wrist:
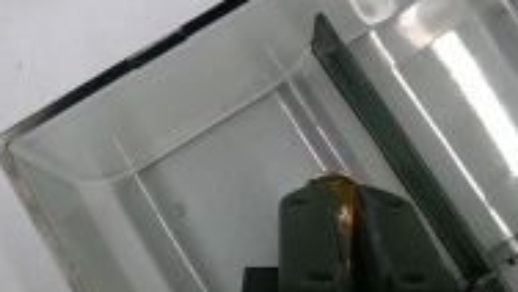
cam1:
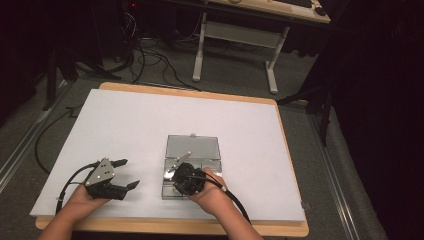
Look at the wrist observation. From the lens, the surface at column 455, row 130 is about 5.3 inches away.
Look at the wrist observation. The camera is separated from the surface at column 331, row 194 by 4.0 inches.
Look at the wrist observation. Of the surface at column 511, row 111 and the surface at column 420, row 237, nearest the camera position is the surface at column 420, row 237.
